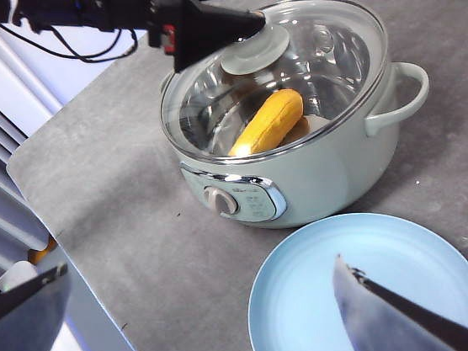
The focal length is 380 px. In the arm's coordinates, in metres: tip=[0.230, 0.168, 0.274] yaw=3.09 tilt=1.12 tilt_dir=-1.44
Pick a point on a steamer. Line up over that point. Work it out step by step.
Steamer: at (333, 168)
Where the gripper would land: below the image
Gap right in the image ≈ 0.067 m
Gap up in the image ≈ 0.184 m
Image right, in the arm's axes = (cos(yaw), sin(yaw)) = (cos(3.09), sin(3.09)) = (-0.999, 0.052)
Image up, in the arm's axes = (-sin(yaw), cos(yaw)) = (-0.052, -0.999)
Move = gap right · image right + gap up · image up = 0.067 · (-0.999, 0.052) + 0.184 · (-0.052, -0.999) = (-0.077, -0.180) m
Target = tip + move = (0.230, 0.168) + (-0.077, -0.180) = (0.153, -0.012) m
Length of the move = √((-0.077)² + (-0.180)²) = 0.196 m
Lined up before moving (within 0.02 m)? 0.196 ≥ 0.02, so no
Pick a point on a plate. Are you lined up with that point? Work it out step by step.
Plate: at (304, 300)
Where the gripper would land: below the image
Gap right in the image ≈ 0.013 m
Gap up in the image ≈ 0.105 m
Image right, in the arm's axes = (cos(yaw), sin(yaw)) = (cos(3.09), sin(3.09)) = (-0.999, 0.052)
Image up, in the arm's axes = (-sin(yaw), cos(yaw)) = (-0.052, -0.999)
Move = gap right · image right + gap up · image up = 0.013 · (-0.999, 0.052) + 0.105 · (-0.052, -0.999) = (-0.018, -0.104) m
Target = tip + move = (0.230, 0.168) + (-0.018, -0.104) = (0.212, 0.064) m
Length of the move = √((-0.018)² + (-0.104)²) = 0.106 m
Lined up (within 0.02 m)? 0.106 ≥ 0.02, so no
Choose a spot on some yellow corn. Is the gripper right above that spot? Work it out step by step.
Yellow corn: at (270, 120)
Where the gripper would land: below the image
Gap right in the image ≈ 0.017 m
Gap up in the image ≈ 0.285 m
Image right, in the arm's axes = (cos(yaw), sin(yaw)) = (cos(3.09), sin(3.09)) = (-0.999, 0.052)
Image up, in the arm's axes = (-sin(yaw), cos(yaw)) = (-0.052, -0.999)
Move = gap right · image right + gap up · image up = 0.017 · (-0.999, 0.052) + 0.285 · (-0.052, -0.999) = (-0.032, -0.284) m
Target = tip + move = (0.230, 0.168) + (-0.032, -0.284) = (0.198, -0.116) m
Length of the move = √((-0.032)² + (-0.284)²) = 0.286 m
Lined up (within 0.02 m)? 0.286 ≥ 0.02, so no
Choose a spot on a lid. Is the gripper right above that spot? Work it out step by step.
Lid: at (325, 50)
Where the gripper would land: below the image
Gap right in the image ≈ 0.094 m
Gap up in the image ≈ 0.356 m
Image right, in the arm's axes = (cos(yaw), sin(yaw)) = (cos(3.09), sin(3.09)) = (-0.999, 0.052)
Image up, in the arm's axes = (-sin(yaw), cos(yaw)) = (-0.052, -0.999)
Move = gap right · image right + gap up · image up = 0.094 · (-0.999, 0.052) + 0.356 · (-0.052, -0.999) = (-0.112, -0.351) m
Target = tip + move = (0.230, 0.168) + (-0.112, -0.351) = (0.118, -0.183) m
Length of the move = √((-0.112)² + (-0.351)²) = 0.368 m
Lined up (within 0.02 m)? 0.368 ≥ 0.02, so no
